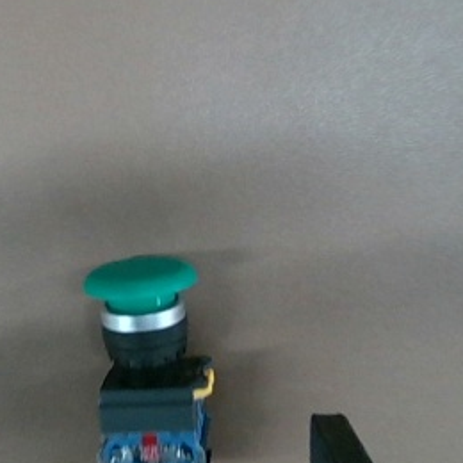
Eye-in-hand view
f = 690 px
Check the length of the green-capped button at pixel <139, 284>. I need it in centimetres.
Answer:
3.8
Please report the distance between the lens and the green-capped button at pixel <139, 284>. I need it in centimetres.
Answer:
23.5
